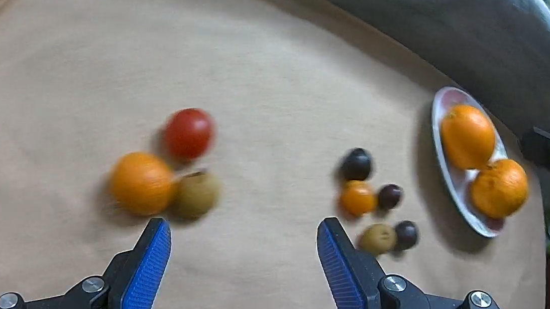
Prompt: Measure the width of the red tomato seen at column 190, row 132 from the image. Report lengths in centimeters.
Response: 3.6 centimeters

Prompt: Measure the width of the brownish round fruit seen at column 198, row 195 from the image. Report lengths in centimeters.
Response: 2.7 centimeters

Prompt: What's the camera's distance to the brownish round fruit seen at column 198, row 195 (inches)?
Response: 6.9 inches

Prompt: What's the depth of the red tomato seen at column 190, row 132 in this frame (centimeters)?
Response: 18.7 centimeters

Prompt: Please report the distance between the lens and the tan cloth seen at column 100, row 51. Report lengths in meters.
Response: 0.209 meters

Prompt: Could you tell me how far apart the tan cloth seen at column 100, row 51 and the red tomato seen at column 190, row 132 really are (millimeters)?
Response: 101 millimeters

